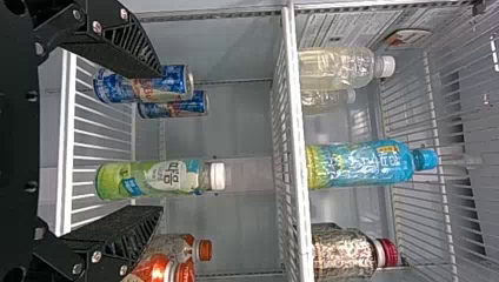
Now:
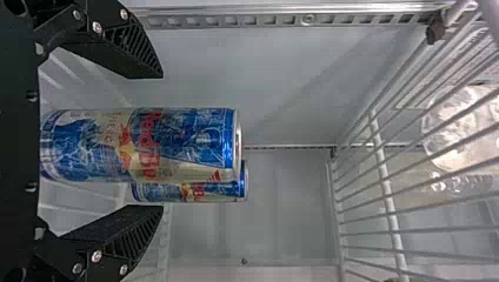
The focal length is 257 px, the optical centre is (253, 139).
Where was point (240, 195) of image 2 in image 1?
[201, 111]
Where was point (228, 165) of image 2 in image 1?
[183, 91]
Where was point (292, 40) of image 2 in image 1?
[215, 24]
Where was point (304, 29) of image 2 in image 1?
[219, 19]
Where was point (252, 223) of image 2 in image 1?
[218, 133]
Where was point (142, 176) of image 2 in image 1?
[145, 98]
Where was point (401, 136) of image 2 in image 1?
hidden
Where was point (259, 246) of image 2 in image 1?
[224, 147]
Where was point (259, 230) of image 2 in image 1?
[223, 138]
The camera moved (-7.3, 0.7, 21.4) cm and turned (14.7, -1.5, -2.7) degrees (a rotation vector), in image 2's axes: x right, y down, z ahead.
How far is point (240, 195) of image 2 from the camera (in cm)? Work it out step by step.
Match in image 1: (201, 111)
Lens distortion: small
Without the rotation = (201, 111) rotated by (-14.7, 1.5, 2.7) degrees = (208, 175)
Shift in x = 208 - 240 = -32 px
Pixels from centre = 208 - 253 = -45 px
Depth = (focal length * move right - pixels from centre * move ahead) / shift = (257 * (-7.3) - (-45) * 21.4) / (-32) = (-1876.1 - (-963)) / (-32) = -913.1 / (-32) = 28.5 cm
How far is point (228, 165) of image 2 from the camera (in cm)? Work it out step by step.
Match in image 1: (183, 91)
Lens distortion: small
Without the rotation = (183, 91) rotated by (-14.7, 1.5, 2.7) degrees = (192, 155)
Shift in x = 192 - 228 = -36 px
Pixels from centre = 192 - 253 = -61 px
Depth = (focal length * move right - pixels from centre * move ahead) / shift = (257 * (-7.3) - (-61) * 21.4) / (-36) = (-1876.1 - (-1305.4)) / (-36) = -570.7 / (-36) = 15.9 cm
